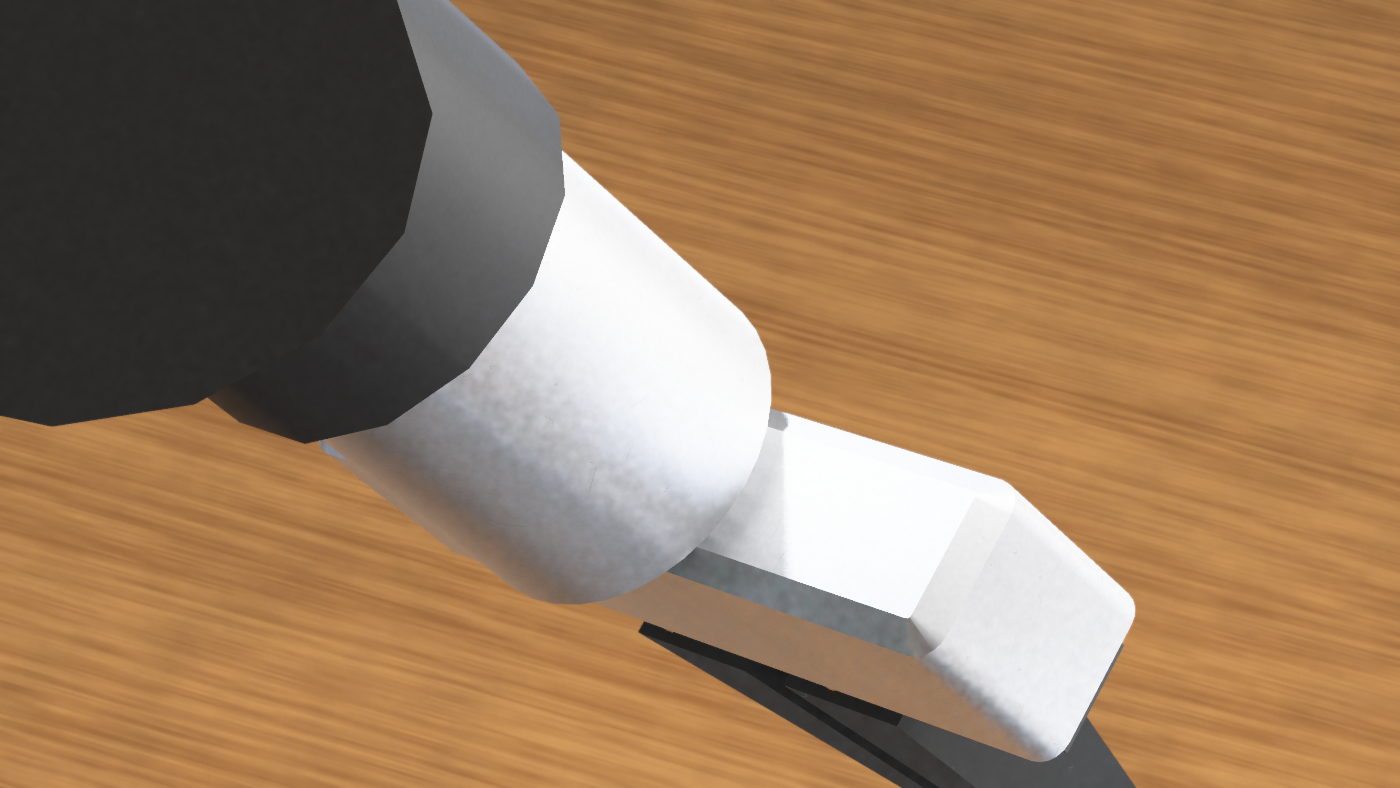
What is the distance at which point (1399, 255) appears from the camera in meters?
3.00

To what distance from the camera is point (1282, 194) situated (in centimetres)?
304.7

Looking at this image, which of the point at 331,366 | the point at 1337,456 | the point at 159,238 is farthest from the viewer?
the point at 1337,456

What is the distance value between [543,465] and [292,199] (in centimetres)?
8.3

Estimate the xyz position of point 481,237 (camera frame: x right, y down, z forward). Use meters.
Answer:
(-0.028, -0.020, 0.624)

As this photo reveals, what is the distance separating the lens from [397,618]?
2720 millimetres

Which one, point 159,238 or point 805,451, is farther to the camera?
point 805,451

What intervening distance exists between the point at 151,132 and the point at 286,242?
0.02m

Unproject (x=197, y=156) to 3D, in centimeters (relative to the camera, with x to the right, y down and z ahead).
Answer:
(-5.9, -2.8, 57.5)

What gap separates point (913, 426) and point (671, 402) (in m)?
2.20

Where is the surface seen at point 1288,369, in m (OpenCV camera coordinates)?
(0.350, -0.015, 2.910)

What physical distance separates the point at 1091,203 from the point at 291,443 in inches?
21.23

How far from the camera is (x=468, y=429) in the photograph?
645 millimetres

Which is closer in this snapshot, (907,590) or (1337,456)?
(907,590)

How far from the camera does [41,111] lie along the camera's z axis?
0.56 metres

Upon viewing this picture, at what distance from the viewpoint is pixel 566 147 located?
3069 millimetres

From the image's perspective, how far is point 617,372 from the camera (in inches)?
25.71

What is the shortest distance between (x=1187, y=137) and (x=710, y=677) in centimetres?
59.6

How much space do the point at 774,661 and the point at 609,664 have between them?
1.99 m

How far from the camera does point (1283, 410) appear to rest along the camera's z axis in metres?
2.88

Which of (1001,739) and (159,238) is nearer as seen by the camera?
(159,238)

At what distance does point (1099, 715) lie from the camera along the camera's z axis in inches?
105.13

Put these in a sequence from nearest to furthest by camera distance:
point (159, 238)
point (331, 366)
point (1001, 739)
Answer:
point (159, 238)
point (331, 366)
point (1001, 739)
